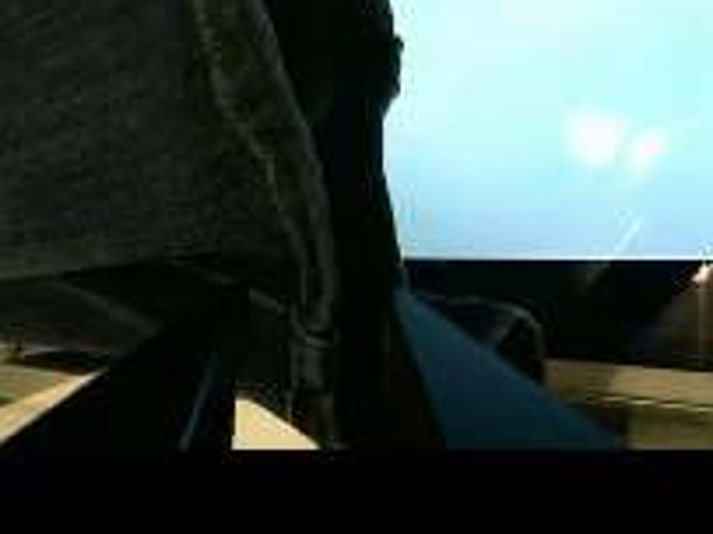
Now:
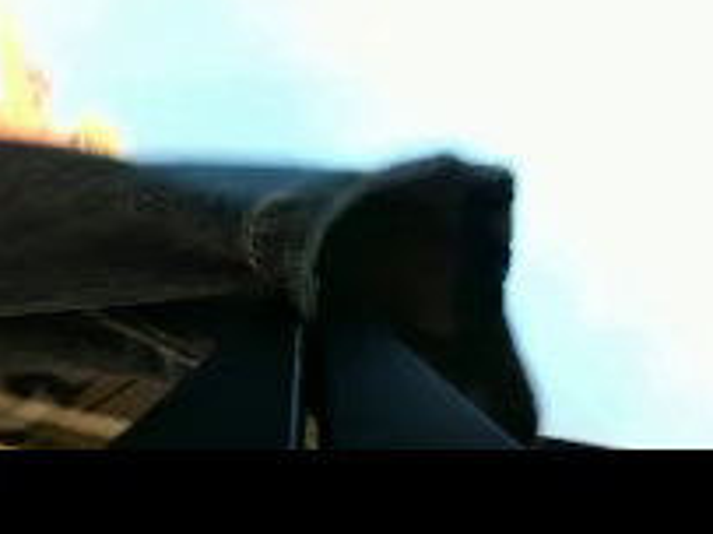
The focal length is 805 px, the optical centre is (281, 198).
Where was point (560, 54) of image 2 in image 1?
out of view
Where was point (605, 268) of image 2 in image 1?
out of view
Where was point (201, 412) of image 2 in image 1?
on the gripper
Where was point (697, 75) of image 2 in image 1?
out of view
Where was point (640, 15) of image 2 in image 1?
out of view
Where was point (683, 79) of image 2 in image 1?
out of view
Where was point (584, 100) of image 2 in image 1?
out of view
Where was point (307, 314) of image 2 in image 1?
on the gripper
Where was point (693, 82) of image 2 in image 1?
out of view
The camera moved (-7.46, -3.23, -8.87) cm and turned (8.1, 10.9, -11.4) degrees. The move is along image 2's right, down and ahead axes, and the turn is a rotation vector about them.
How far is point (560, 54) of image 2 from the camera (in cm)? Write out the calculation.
Match in image 1: out of view, so can't triangulate
Estimated depth ≈ 26.9 cm
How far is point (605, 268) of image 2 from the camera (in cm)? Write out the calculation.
Match in image 1: out of view, so can't triangulate
Estimated depth ≈ 28.2 cm
